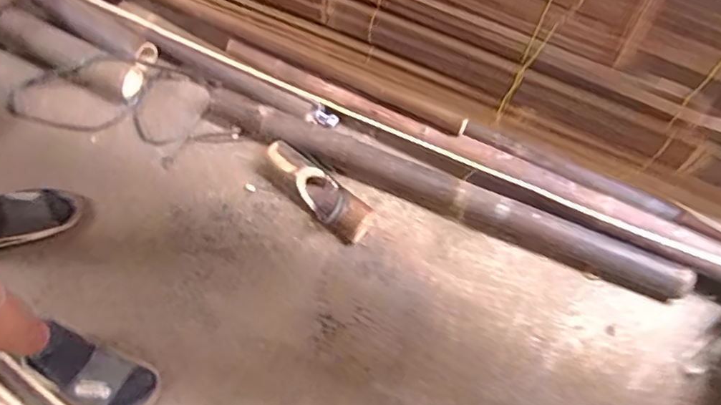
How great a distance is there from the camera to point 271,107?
1330 mm

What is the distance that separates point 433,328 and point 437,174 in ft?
1.098

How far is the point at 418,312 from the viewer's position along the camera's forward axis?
118.6 cm

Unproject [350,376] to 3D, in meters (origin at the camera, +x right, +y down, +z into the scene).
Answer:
(-0.019, 0.339, 1.136)

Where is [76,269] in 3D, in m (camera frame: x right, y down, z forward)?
(-0.571, 0.135, 1.169)

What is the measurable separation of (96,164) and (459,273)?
0.843 meters

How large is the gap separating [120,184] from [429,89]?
0.822m

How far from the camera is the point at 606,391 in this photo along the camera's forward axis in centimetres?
113.3

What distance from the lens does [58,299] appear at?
1.131m

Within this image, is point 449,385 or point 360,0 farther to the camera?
point 449,385

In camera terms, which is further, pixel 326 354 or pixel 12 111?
pixel 12 111

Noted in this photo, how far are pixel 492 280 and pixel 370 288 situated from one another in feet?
0.856

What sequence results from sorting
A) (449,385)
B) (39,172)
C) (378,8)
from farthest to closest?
(39,172), (449,385), (378,8)

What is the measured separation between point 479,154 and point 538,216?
187 millimetres

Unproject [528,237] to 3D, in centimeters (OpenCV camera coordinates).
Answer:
(36.5, 7.6, 125.7)

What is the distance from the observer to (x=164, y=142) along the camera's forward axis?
1.348 m

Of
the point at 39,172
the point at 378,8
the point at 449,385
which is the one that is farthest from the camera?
the point at 39,172

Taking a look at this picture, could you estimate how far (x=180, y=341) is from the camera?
114.5 centimetres

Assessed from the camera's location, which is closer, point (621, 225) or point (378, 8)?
point (378, 8)

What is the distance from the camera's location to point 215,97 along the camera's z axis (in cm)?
136.7

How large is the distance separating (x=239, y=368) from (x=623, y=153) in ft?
2.636

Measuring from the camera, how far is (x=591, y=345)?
1.175 meters

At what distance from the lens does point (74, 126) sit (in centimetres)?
131.9
